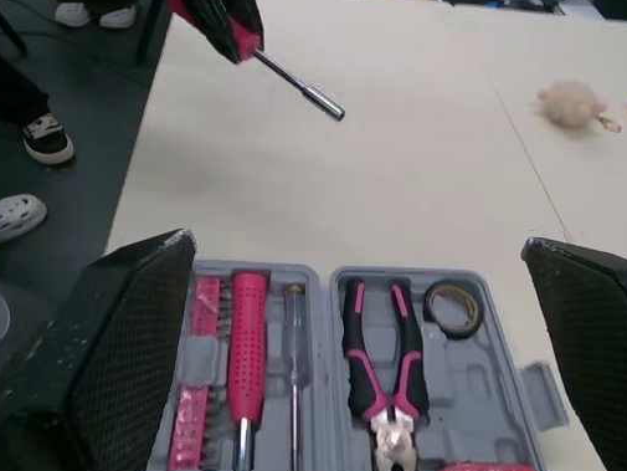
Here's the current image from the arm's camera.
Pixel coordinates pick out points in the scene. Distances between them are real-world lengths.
As the crow flies, the spot at pixel (x=376, y=216) to the spot at pixel (x=272, y=283) is 12.2 centimetres.
The distance separating the spot at pixel (x=118, y=292) and the spot at pixel (x=347, y=389) is roughly 25.8 centimetres.
In camera coordinates, the spot at pixel (x=376, y=216) has a depth of 42.4 centimetres.
The distance between the camera and the spot at pixel (x=344, y=153) comes out to 47.4 centimetres.
The estimated distance from the spot at pixel (x=365, y=457) to the spot at pixel (x=271, y=362) is 8.3 centimetres.
The camera sees the spot at pixel (x=347, y=389) at a depth of 30.6 centimetres.
From the viewpoint of this photo, the spot at pixel (x=271, y=362) is 32.1 centimetres away.
